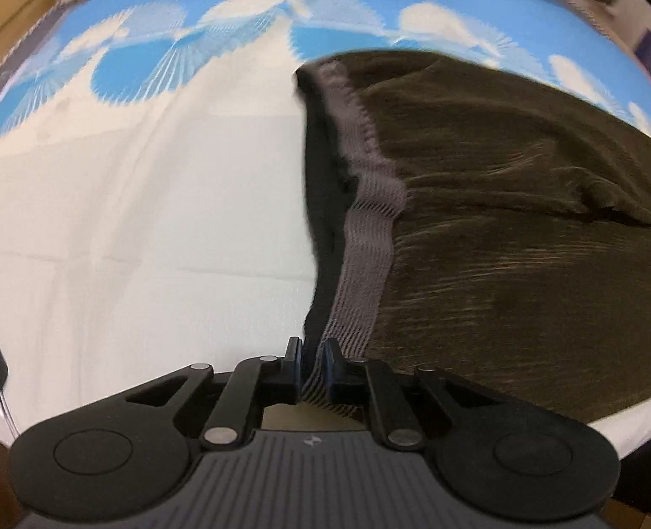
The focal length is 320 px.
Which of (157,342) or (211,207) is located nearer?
(157,342)

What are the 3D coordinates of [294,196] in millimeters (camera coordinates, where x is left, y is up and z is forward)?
(26, 56, 257)

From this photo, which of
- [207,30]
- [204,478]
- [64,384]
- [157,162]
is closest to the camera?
[204,478]

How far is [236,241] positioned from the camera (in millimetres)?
241

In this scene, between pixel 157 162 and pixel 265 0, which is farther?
pixel 265 0

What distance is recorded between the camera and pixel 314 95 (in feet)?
0.85

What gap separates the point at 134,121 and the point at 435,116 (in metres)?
0.32

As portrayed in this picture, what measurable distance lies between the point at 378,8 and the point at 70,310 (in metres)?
0.58

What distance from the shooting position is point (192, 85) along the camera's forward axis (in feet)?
0.96

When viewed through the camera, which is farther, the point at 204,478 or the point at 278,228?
the point at 278,228

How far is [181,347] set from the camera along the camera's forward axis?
0.21 meters

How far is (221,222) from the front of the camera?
0.805 ft

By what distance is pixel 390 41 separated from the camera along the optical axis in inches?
13.58

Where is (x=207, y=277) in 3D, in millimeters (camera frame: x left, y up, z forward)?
(91, -10, 231)

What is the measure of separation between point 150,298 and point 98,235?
90 mm

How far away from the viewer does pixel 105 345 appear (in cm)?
20.6

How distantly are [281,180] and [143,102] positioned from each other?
0.21m

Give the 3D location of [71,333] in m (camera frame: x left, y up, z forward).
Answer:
(0.224, -0.061, 0.205)

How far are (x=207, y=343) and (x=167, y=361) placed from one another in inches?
1.43

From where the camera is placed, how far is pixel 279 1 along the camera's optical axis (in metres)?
0.37

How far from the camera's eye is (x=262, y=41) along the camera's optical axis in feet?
1.06

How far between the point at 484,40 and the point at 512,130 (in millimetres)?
267

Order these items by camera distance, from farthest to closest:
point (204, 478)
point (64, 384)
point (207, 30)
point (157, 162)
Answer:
point (207, 30) > point (157, 162) > point (64, 384) > point (204, 478)
